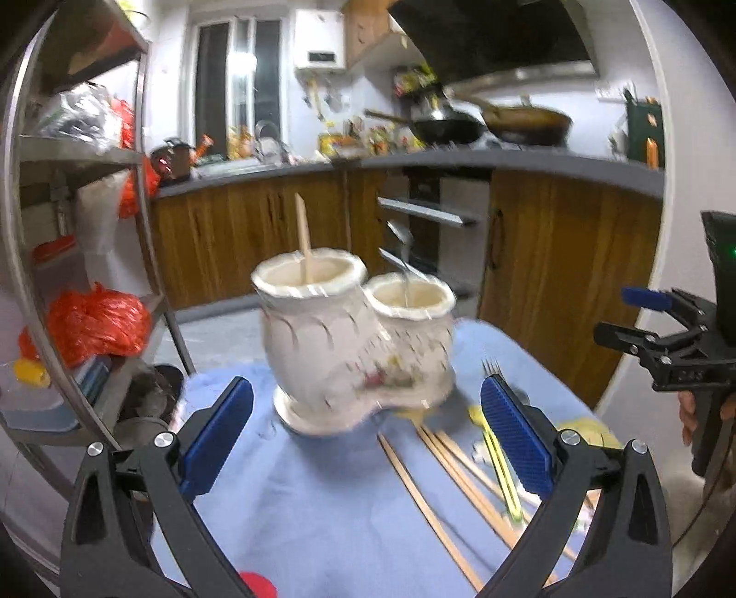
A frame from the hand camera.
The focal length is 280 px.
depth check: the point at (492, 360) beyond the point at (271, 157)? True or false?
Answer:
False.
How far do you reckon the point at (315, 470) is from the point at (166, 313)? (Unit: millimetres)
Answer:
771mm.
Check if the point at (315, 470) is closer to camera than the point at (598, 355). True or false?
Answer:
True.
